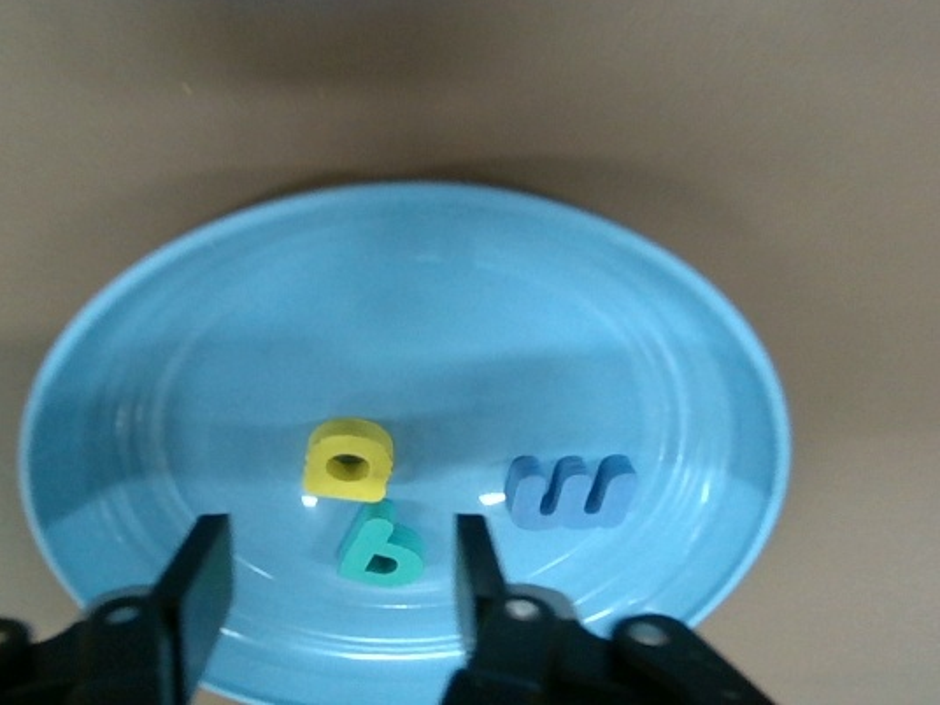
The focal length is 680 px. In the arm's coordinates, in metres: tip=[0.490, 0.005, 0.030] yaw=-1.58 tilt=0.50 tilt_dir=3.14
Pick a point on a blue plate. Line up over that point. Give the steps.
Blue plate: at (502, 327)
Going straight down, the gripper lands at: (345, 473)
Error right in the image: about 0.041 m
Error up in the image: about 0.040 m
Image right, in the arm's axes = (cos(yaw), sin(yaw)) = (cos(-1.58), sin(-1.58)) = (-0.009, -1.000)
Image up, in the arm's axes = (-sin(yaw), cos(yaw)) = (1.000, -0.009)
Move = error right * image right + error up * image up = 0.041 * (-0.009, -1.000) + 0.040 * (1.000, -0.009) = (0.040, -0.041) m
New position = tip + move = (0.490, 0.005) + (0.040, -0.041) = (0.530, -0.036) m
Length of the move = sqrt(0.040^2 + (-0.041)^2) = 0.057 m
Lined up already (within 0.02 m)? 0.057 >= 0.02, so no
